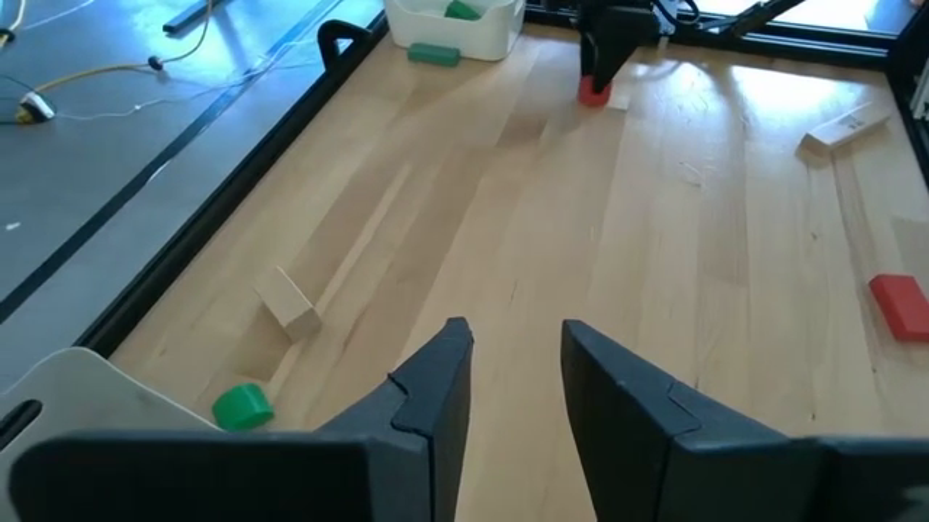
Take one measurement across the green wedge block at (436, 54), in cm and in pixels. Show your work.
Actual size ≈ 7.7 cm
Opposite edges: (408, 50), (459, 58)
Size in the image = sqrt((459 - 408)^2 + (58 - 50)^2) = 52 px
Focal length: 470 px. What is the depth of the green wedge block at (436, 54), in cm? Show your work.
Distance from the camera = focal length * actual size / size in the image = 470 * 7.7 / 52 = 69.6 cm
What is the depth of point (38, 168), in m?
1.863
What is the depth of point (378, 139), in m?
0.585
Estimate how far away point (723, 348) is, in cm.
39.8
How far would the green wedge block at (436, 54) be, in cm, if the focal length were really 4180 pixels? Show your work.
Distance from the camera = focal length * actual size / size in the image = 4180 * 7.7 / 52 = 619.0 cm
